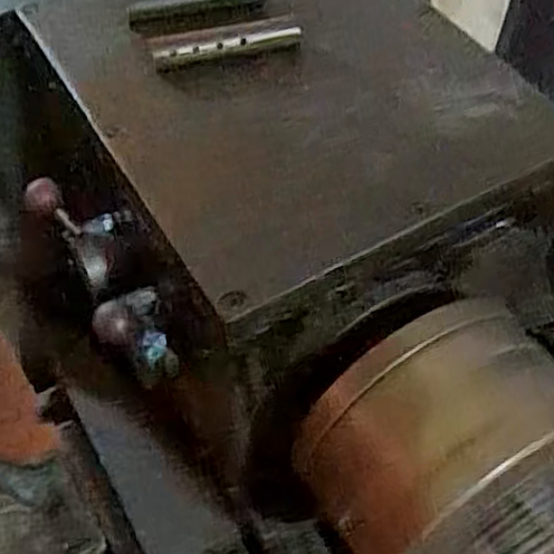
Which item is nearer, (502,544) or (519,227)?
(502,544)

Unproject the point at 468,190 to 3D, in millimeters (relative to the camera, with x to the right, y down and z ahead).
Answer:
(86, -39, 346)

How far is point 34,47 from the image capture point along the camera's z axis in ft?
1.376

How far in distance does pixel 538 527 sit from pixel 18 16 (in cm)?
36.7

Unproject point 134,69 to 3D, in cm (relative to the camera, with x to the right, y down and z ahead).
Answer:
(-7.3, -10.7, 39.9)

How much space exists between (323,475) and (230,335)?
0.075 metres

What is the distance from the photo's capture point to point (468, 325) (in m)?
0.335

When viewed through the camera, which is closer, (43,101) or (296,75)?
(296,75)

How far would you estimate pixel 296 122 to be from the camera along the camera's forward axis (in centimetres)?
37.4

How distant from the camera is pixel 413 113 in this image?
14.71 inches

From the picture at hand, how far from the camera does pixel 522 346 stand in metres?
0.335

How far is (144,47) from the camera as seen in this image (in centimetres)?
39.6

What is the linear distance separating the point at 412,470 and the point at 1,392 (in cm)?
135.4

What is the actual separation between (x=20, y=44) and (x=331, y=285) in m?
0.239

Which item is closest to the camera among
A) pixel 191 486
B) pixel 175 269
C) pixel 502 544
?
pixel 502 544

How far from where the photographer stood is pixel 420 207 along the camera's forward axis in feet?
1.110

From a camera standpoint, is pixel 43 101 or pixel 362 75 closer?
pixel 362 75

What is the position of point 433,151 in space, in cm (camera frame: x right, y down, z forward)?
(7.3, -5.8, 35.9)

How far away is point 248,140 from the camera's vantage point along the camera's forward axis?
1.193 ft

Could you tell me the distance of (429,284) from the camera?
36.9cm

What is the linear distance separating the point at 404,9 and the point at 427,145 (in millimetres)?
97

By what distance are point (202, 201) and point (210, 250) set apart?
28 millimetres

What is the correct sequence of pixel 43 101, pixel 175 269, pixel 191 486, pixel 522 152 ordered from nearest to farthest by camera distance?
1. pixel 522 152
2. pixel 175 269
3. pixel 43 101
4. pixel 191 486
